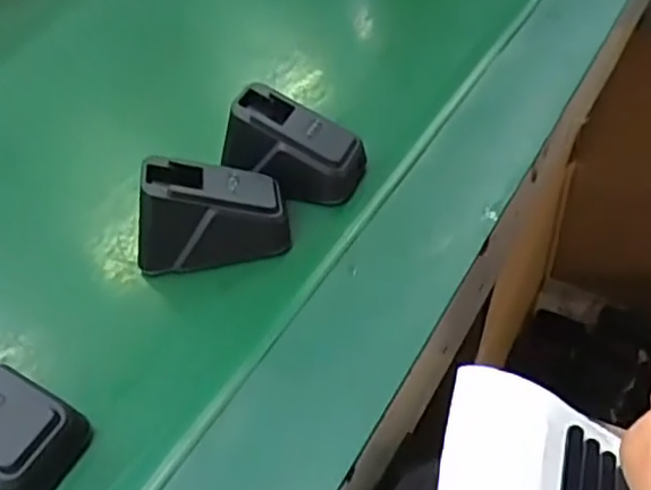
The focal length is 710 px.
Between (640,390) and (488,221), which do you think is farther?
(640,390)

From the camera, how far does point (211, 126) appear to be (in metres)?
1.966

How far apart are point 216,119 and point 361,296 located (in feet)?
5.668

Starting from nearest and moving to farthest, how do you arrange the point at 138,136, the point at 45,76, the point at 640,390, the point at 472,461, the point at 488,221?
the point at 472,461
the point at 488,221
the point at 640,390
the point at 45,76
the point at 138,136

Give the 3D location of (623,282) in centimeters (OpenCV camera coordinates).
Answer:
(39.2, 5.0, 93.4)

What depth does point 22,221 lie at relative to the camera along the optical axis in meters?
2.047

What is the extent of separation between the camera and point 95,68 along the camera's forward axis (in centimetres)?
182.0

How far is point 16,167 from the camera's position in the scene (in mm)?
1937

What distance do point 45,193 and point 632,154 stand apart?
1668mm

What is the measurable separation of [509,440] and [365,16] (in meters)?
1.579

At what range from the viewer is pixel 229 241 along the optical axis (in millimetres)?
315

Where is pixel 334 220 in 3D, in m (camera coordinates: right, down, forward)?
(0.004, -0.012, 0.341)

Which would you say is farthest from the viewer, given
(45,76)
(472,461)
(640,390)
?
(45,76)

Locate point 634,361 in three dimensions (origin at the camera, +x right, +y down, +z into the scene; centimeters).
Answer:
(40.5, 15.3, 93.1)

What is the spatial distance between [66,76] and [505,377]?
1789 millimetres

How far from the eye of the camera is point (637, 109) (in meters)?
0.720

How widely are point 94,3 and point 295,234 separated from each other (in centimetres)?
151.3

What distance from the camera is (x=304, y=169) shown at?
34.1 centimetres

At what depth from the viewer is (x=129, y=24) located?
1.710 m

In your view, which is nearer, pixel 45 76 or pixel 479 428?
pixel 479 428

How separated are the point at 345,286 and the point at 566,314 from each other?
31.50 inches

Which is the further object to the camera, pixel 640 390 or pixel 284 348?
pixel 640 390

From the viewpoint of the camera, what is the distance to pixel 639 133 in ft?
2.453
